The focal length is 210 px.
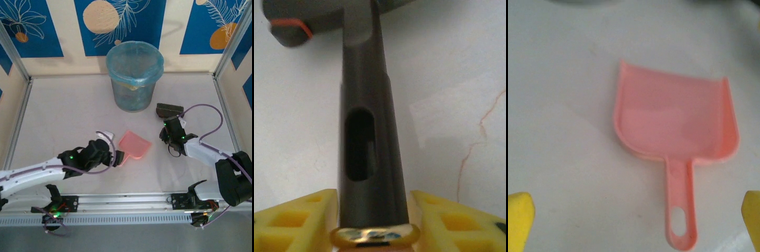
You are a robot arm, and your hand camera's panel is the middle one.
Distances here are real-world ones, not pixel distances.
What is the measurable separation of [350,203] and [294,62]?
140mm

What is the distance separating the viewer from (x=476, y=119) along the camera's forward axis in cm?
12.4

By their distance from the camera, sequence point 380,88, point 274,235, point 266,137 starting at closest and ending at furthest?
point 274,235 < point 380,88 < point 266,137

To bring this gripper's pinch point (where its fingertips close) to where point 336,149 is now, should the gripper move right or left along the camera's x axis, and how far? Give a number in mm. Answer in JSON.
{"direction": "left", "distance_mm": 28}

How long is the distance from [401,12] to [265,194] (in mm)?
169

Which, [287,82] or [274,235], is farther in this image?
[287,82]

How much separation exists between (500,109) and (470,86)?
2.2 centimetres

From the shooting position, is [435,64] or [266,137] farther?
[266,137]

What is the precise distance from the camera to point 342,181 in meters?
0.069

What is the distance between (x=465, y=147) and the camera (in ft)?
0.405

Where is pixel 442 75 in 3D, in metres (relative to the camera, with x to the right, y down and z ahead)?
(0.040, -0.032, 0.133)

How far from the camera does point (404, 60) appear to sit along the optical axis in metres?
0.141

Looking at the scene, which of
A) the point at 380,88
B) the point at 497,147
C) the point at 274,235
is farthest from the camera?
the point at 497,147

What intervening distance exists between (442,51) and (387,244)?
0.119m

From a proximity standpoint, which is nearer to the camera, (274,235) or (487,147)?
(274,235)

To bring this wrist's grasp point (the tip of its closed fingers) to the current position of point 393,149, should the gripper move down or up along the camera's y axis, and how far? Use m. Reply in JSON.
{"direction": "up", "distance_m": 0.025}

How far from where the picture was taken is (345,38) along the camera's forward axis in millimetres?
99

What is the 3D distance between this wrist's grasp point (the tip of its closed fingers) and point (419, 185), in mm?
43

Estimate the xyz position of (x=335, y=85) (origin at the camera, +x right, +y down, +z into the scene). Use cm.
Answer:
(-3.3, -3.0, 15.2)

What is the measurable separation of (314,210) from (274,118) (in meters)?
0.115

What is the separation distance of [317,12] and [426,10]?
0.243 feet

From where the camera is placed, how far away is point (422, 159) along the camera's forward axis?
12.9cm

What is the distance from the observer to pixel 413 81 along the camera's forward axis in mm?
137

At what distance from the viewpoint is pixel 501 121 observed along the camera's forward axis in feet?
0.396

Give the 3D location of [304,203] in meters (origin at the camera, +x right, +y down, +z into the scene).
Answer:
(-0.028, 0.029, 0.075)

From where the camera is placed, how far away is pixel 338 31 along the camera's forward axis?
0.518ft

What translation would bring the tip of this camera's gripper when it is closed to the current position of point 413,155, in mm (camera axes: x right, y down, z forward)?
(24, -15, 36)
